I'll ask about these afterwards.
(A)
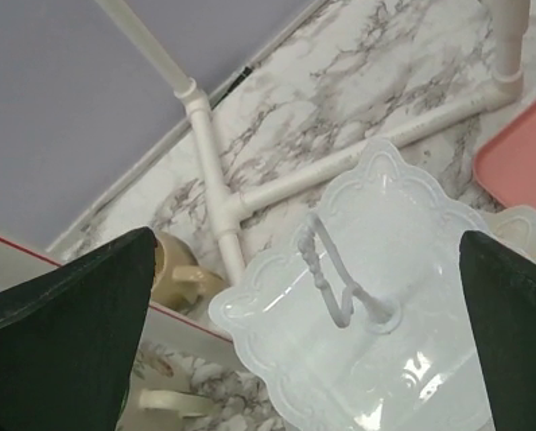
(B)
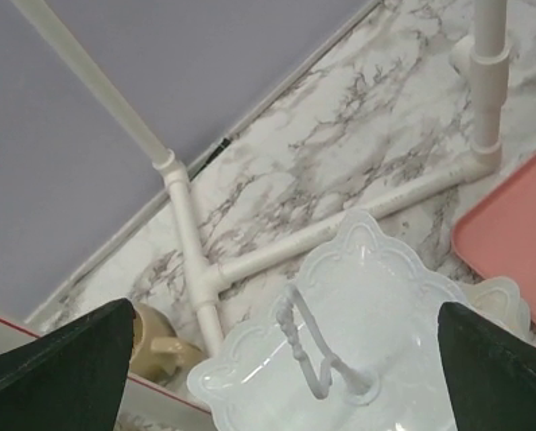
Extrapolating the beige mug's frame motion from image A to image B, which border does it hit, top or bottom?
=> bottom
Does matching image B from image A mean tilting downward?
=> no
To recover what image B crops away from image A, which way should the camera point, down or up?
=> down
